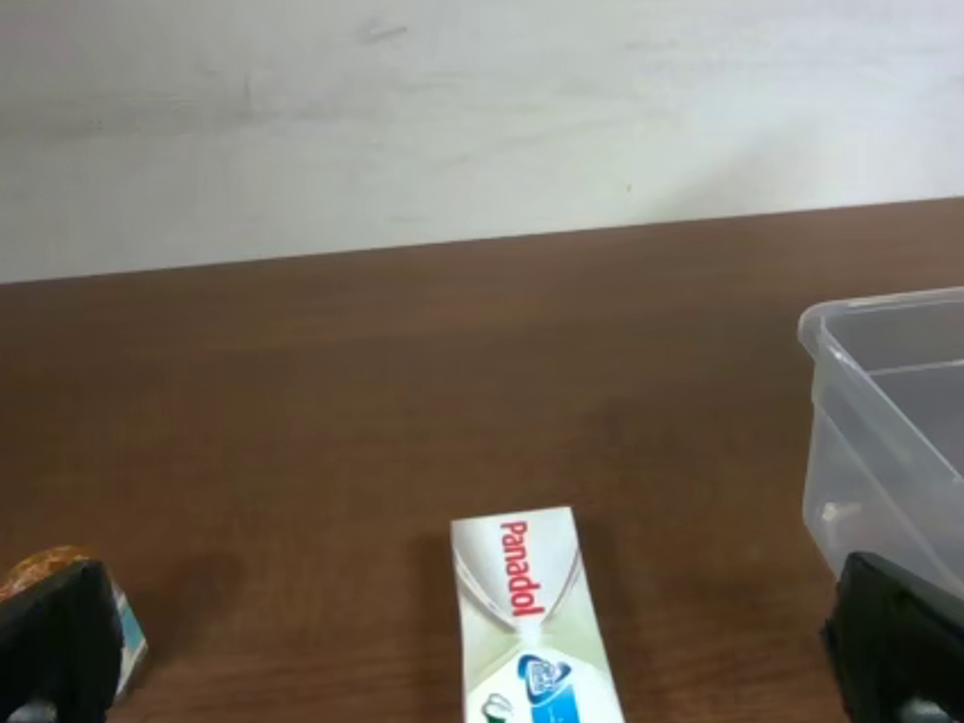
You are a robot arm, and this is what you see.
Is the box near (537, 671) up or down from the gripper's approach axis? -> Move the gripper down.
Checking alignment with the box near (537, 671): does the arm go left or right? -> Confirmed: right.
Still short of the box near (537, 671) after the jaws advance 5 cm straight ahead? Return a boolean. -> True
